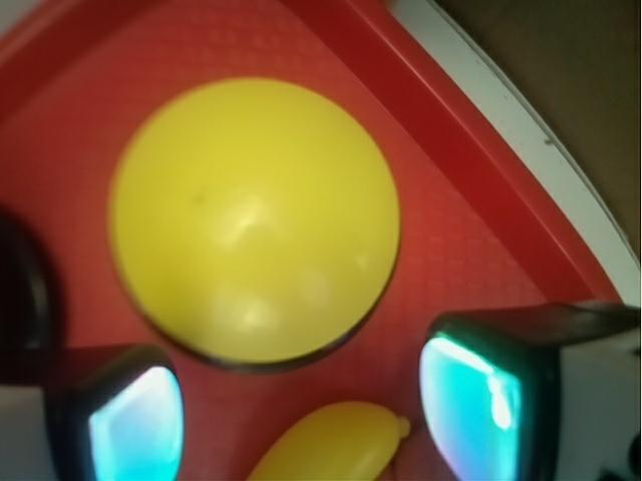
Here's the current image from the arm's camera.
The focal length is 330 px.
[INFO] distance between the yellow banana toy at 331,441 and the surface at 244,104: 92 mm
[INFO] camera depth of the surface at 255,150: 74 mm
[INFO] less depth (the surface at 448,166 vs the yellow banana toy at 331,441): the yellow banana toy at 331,441
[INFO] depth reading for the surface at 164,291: 74 mm
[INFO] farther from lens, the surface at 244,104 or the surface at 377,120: the surface at 377,120
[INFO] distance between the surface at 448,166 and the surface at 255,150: 80 mm
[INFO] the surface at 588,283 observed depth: 110 mm
